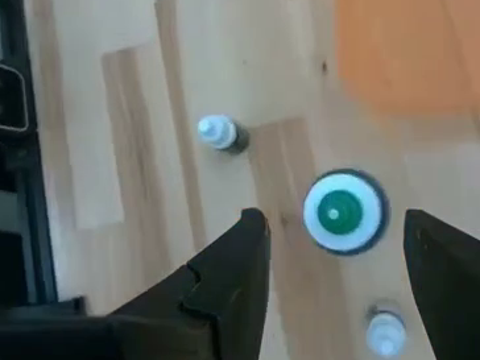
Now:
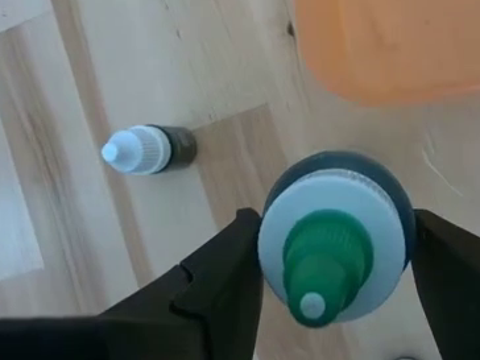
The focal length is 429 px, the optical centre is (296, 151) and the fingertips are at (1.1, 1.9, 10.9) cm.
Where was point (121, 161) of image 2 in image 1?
[209, 133]
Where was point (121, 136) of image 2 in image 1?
[210, 117]
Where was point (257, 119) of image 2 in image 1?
[295, 125]
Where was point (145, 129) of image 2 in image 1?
[224, 117]
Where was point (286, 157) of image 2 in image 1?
[313, 154]
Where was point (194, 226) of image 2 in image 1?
[241, 198]
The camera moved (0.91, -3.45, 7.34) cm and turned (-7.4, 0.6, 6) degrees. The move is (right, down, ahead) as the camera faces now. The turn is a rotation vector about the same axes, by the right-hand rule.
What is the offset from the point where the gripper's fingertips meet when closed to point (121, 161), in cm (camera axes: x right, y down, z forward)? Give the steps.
Same point in image 1: (209, 133)
Lens distortion: small
With the camera's turn undone = (209, 133) rotated by (7.4, -0.6, -6) degrees = (199, 87)
Shift in x = 199 − 121 = 78 px
Pixels from centre = 199 − 296 = -97 px
Depth = (focal length × move right − pixels from centre × move ahead) ÷ shift = (429 × 0.91 − (-97) × 7.34) ÷ 78 = (390.39 − (-711.98)) ÷ 78 = 1102.37 ÷ 78 = 14.1 cm
Right of the camera = (x − centre x) × depth ÷ focal length = (121 − 296) × 14.1 ÷ 429 = -5.8 cm
Down from the camera = (y − centre y) × depth ÷ focal length = (161 − 151) × 14.1 ÷ 429 = 0.3 cm
From the fingertips = (right, down, depth) − fingertips = (-5.8, 0.3, 14.1) − (1.1, 1.9, 10.9) = (-6.9, -1.6, 3.2) cm
Between the fingers? no
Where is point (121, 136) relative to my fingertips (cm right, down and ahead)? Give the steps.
Same point in image 1: (210, 117)
Lens distortion: small
With the camera's turn undone = (210, 117) rotated by (7.4, -0.6, -6) degrees = (198, 70)
Shift in x = 198 − 121 = 77 px
Pixels from centre = 198 − 296 = -98 px
Depth = (focal length × move right − pixels from centre × move ahead) ÷ shift = (429 × 0.91 − (-98) × 7.34) ÷ 77 = (390.39 − (-719.32)) ÷ 77 = 1109.71 ÷ 77 = 14.4 cm
Right of the camera = (x − centre x) × depth ÷ focal length = (121 − 296) × 14.4 ÷ 429 = -5.9 cm
Down from the camera = (y − centre y) × depth ÷ focal length = (136 − 151) × 14.4 ÷ 429 = -0.5 cm
From the fingertips = (right, down, depth) − fingertips = (-5.9, -0.5, 14.4) − (1.1, 1.9, 10.9) = (-7.0, -2.4, 3.5) cm
Between the fingers? no
